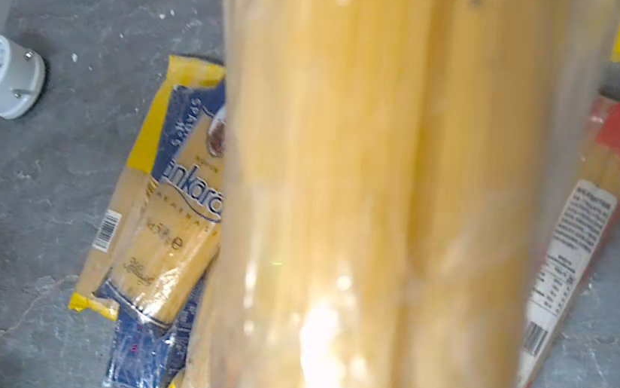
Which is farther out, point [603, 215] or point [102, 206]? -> point [102, 206]
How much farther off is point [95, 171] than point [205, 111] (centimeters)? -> 14.1
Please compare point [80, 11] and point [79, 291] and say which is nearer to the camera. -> point [79, 291]
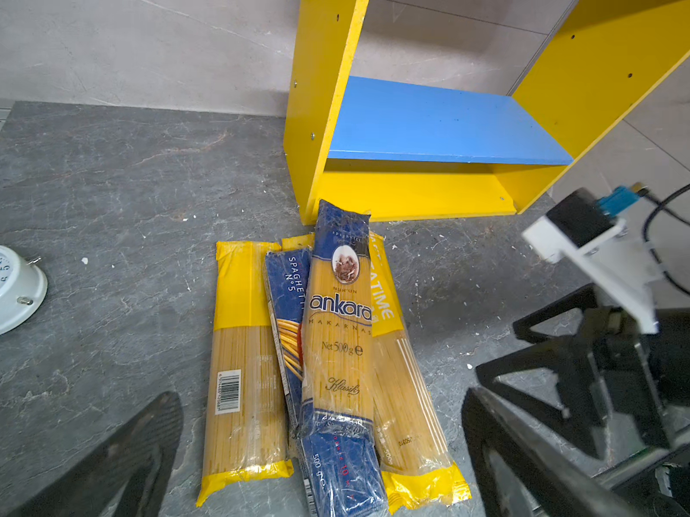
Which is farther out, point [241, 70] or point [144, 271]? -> point [241, 70]
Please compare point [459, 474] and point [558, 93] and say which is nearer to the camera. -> point [459, 474]
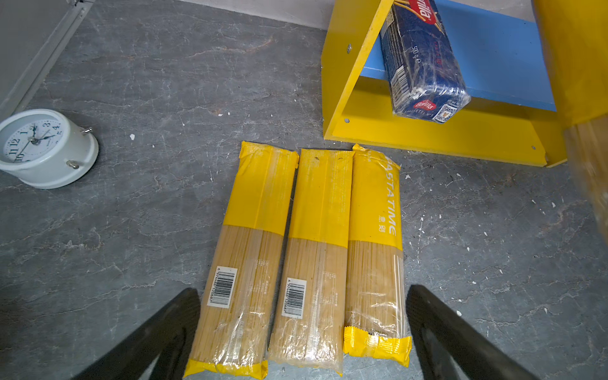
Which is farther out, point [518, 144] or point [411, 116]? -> point [518, 144]
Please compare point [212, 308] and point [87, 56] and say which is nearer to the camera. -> point [212, 308]
